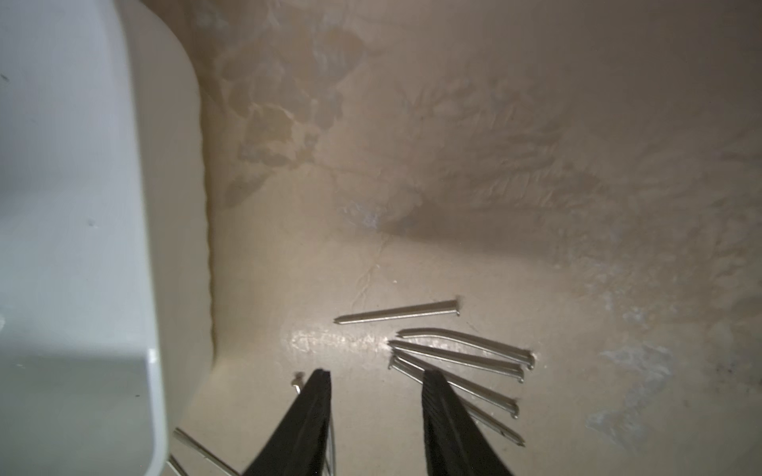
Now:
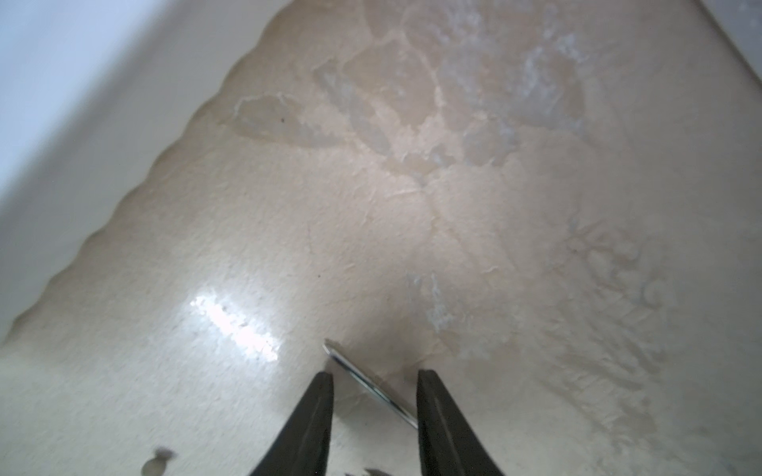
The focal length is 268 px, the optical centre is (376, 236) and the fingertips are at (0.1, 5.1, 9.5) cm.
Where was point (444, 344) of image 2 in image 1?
[386, 232]
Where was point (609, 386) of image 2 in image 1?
[524, 177]
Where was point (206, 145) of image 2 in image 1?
[223, 222]
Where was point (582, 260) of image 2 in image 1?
[432, 117]
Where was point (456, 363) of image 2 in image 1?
[401, 238]
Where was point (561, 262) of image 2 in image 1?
[419, 131]
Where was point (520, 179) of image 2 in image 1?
[357, 112]
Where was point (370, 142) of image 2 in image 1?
[277, 163]
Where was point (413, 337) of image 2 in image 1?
[367, 240]
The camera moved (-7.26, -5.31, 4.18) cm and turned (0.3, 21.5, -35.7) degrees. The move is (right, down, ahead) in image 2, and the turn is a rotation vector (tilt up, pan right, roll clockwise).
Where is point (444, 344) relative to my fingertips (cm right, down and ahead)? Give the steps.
Match in image 1: (386, 232)
Lens distortion: small
Without the rotation = (386, 232) rotated by (-0.3, -21.5, 35.7) degrees = (289, 208)
Parallax in x = 289 - 444 = -155 px
Pixels from centre = 289 - 376 = -87 px
Depth = (focal length * move right - pixels from centre * move ahead) / parallax = (268 * (-7.26) - (-87) * 4.18) / (-155) = (-1945.68 - (-363.66)) / (-155) = -1582.02 / (-155) = 10.2 cm
Right of the camera ~ 2.6 cm
Down from the camera ~ 3.9 cm
Offset = (right, down, depth) - fingertips = (2.6, 3.9, 10.2) - (0.1, 5.1, 9.5) = (2.5, -1.2, 0.7) cm
Between the fingers? maybe
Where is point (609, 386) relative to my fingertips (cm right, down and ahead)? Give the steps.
Match in image 1: (524, 177)
Lens distortion: small
Without the rotation = (524, 177) rotated by (-0.3, -21.5, 35.7) degrees = (421, 243)
Parallax in x = 421 - 609 = -188 px
Pixels from centre = 421 - 376 = 45 px
Depth = (focal length * move right - pixels from centre * move ahead) / parallax = (268 * (-7.26) - 45 * 4.18) / (-188) = (-1945.68 - 188.1) / (-188) = -2133.78 / (-188) = 11.3 cm
Right of the camera ~ 9.8 cm
Down from the camera ~ 5.9 cm
Offset = (right, down, depth) - fingertips = (9.8, 5.9, 11.3) - (0.1, 5.1, 9.5) = (9.7, 0.8, 1.8) cm
Between the fingers? no
